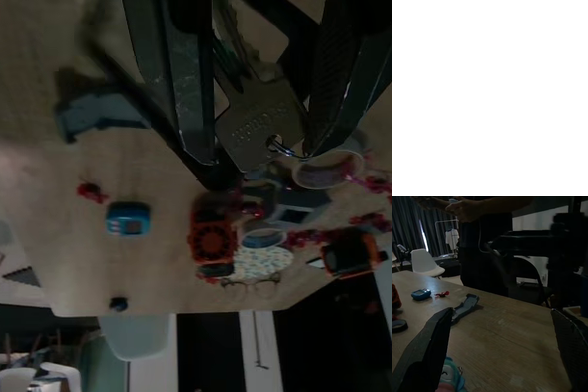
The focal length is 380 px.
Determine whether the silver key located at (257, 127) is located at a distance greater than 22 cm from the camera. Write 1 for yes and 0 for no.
0
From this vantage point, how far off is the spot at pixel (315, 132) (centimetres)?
9.4 cm
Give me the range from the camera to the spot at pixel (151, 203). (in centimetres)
51.2 cm
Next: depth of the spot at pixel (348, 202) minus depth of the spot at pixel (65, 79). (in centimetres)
21.9 cm
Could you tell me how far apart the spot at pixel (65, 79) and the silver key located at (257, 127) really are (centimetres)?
27.2 cm
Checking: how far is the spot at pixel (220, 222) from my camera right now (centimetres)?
50.5 cm
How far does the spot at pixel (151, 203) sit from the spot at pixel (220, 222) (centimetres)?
9.3 cm
